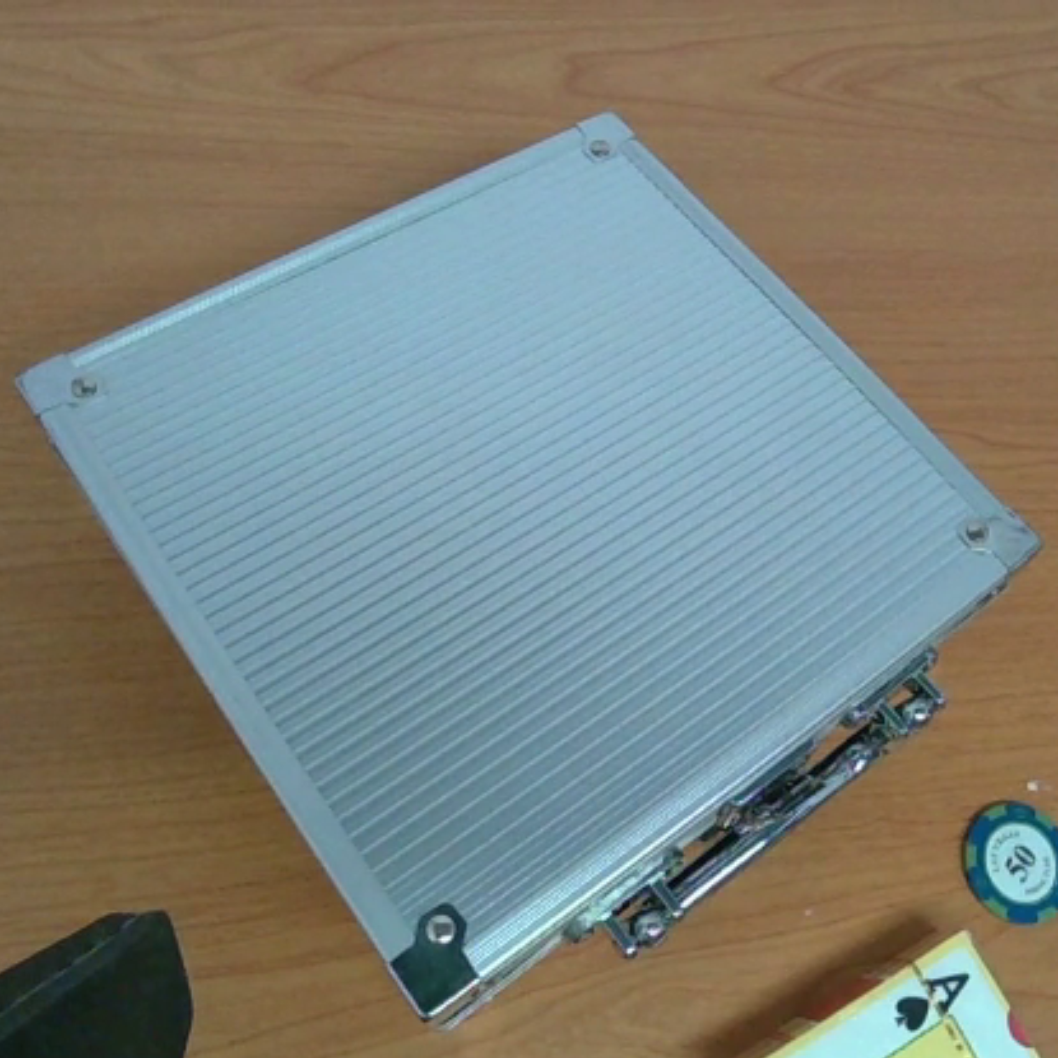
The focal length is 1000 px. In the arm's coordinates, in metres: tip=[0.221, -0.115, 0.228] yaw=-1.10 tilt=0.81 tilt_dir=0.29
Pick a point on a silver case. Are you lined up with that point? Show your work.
Silver case: pixel (526, 523)
Where the gripper would land, going straight down: (505, 989)
Offset right in the picture ≈ -0.004 m
Offset up in the picture ≈ 0.114 m
Picture right, in the arm's axes = (cos(yaw), sin(yaw)) = (cos(-1.10), sin(-1.10)) = (0.454, -0.891)
Picture up, in the arm's axes = (-sin(yaw), cos(yaw)) = (0.891, 0.454)
Move = offset right × picture right + offset up × picture up = -0.004 × (0.454, -0.891) + 0.114 × (0.891, 0.454) = (0.100, 0.055) m
New position = tip + move = (0.221, -0.115) + (0.100, 0.055) = (0.321, -0.060) m
Distance to move = √(0.100² + 0.055²) = 0.114 m
Lined up (within 0.02 m)? 0.114 ≥ 0.02, so no
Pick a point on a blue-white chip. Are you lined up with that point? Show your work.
Blue-white chip: pixel (1018, 852)
Where the gripper would land, going straight down: (505, 989)
Offset right in the picture ≈ 0.168 m
Offset up in the picture ≈ 0.042 m
Picture right, in the arm's axes = (cos(yaw), sin(yaw)) = (cos(-1.10), sin(-1.10)) = (0.454, -0.891)
Picture up, in the arm's axes = (-sin(yaw), cos(yaw)) = (0.891, 0.454)
Move = offset right × picture right + offset up × picture up = 0.168 × (0.454, -0.891) + 0.042 × (0.891, 0.454) = (0.114, -0.131) m
New position = tip + move = (0.221, -0.115) + (0.114, -0.131) = (0.335, -0.246) m
Distance to move = √(0.114² + (-0.131)²) = 0.174 m
Lined up (within 0.02 m)? 0.174 ≥ 0.02, so no
